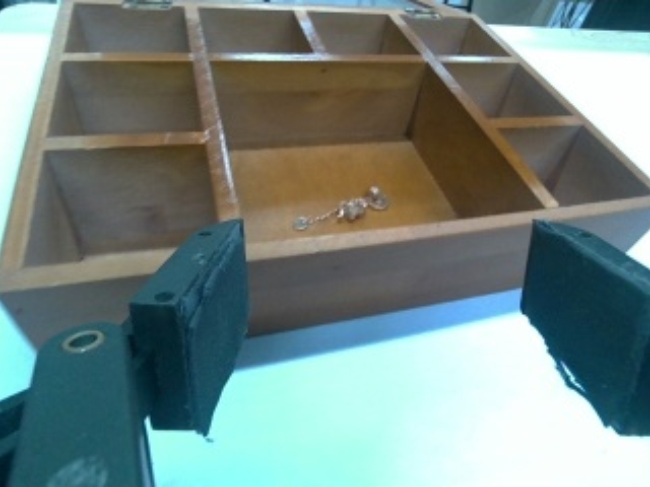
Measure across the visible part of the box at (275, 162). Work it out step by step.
Real span ≈ 25.6 cm
Endpoints: (20, 175), (616, 147)
Span in the image = √((616 − 20)² + (175 − 147)²) = 597 px
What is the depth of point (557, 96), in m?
0.246
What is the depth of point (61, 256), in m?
0.160
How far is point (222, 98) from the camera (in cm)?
22.8
